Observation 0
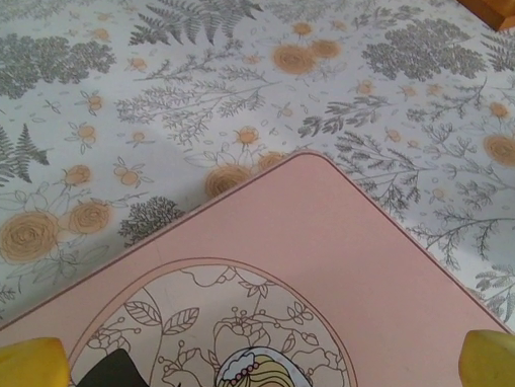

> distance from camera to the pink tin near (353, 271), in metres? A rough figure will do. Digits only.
0.19
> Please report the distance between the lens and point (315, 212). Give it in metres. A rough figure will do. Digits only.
0.20
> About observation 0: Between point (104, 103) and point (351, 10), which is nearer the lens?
point (104, 103)
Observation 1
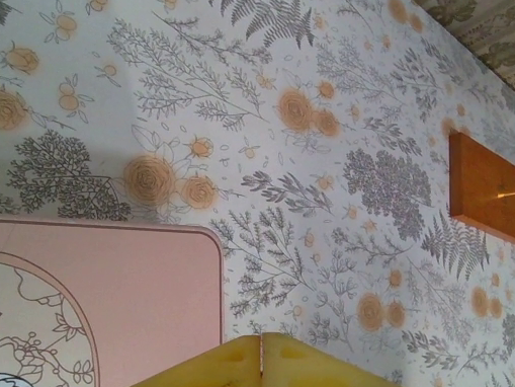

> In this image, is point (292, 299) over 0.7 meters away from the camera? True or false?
false
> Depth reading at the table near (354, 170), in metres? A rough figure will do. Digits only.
0.43
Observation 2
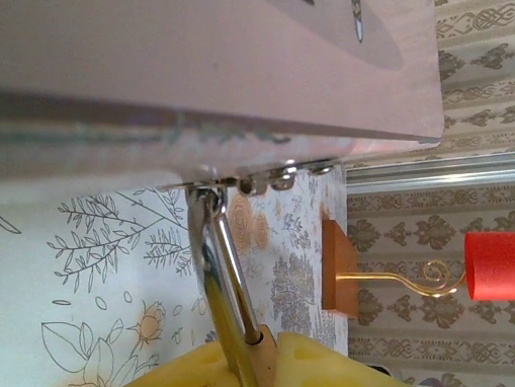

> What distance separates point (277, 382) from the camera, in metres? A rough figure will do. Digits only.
0.07
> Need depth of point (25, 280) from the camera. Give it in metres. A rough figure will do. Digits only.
0.12
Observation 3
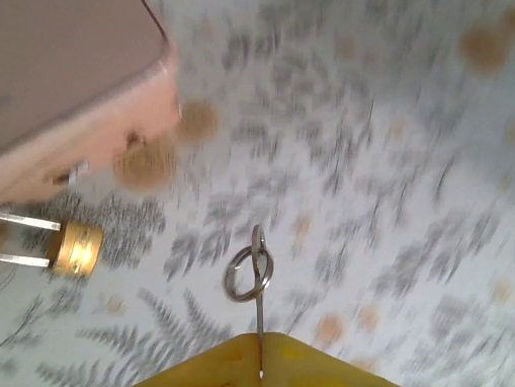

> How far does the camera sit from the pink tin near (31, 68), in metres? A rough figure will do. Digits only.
0.17
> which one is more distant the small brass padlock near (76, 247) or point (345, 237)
point (345, 237)
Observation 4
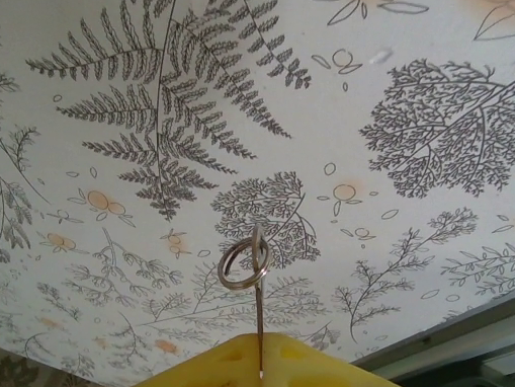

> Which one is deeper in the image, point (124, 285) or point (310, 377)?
point (124, 285)
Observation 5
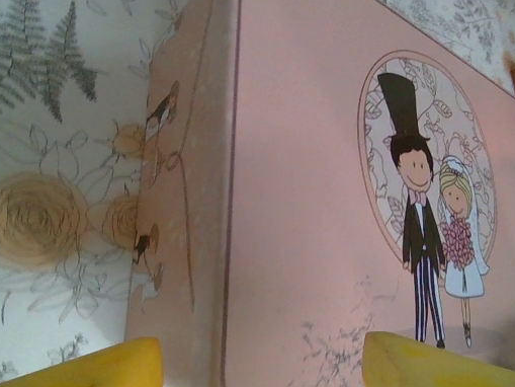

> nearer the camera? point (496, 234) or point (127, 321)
point (127, 321)
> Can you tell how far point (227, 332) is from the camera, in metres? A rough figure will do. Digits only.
0.11
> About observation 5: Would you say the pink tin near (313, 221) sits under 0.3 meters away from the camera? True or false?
true
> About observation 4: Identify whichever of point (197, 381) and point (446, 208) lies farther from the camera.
point (446, 208)
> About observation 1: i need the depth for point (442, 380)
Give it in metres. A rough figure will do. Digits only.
0.45
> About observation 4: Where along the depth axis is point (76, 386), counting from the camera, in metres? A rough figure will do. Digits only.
0.49
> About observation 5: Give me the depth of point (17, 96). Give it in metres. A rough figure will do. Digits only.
0.17
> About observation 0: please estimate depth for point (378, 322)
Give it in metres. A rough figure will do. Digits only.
0.17
